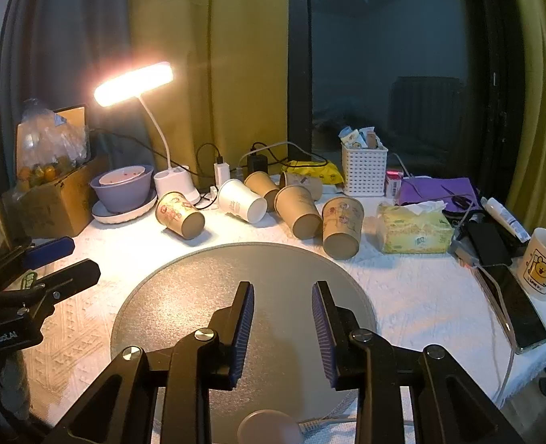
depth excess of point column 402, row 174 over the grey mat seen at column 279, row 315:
11.7 inches.
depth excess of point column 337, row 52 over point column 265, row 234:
4.4 inches.
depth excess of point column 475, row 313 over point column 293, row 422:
2.8 inches.
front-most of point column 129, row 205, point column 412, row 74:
Point column 129, row 205.
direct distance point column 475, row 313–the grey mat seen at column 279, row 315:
10.1 inches.
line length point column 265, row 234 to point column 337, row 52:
21.0 inches.
